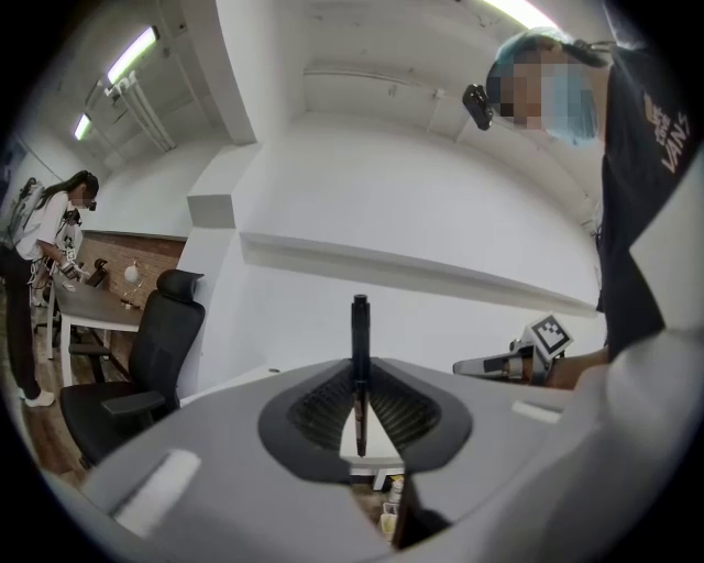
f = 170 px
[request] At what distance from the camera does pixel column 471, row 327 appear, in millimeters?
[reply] Roughly 966 mm.
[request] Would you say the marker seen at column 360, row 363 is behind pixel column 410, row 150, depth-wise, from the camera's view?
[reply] No.
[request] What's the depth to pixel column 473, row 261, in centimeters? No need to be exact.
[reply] Roughly 93 cm.
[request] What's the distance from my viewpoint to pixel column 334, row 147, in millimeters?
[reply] Roughly 1154 mm.
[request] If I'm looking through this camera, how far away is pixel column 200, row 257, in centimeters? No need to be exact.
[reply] Roughly 78 cm.
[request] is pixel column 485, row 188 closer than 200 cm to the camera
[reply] Yes.
